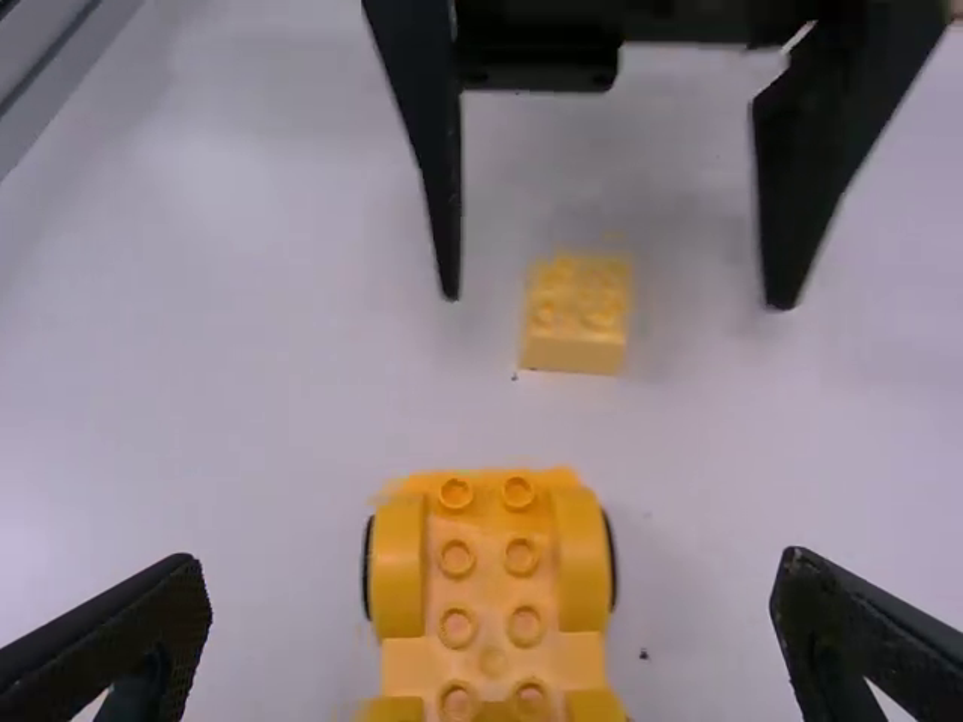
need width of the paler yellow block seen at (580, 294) Approx. 3.2cm
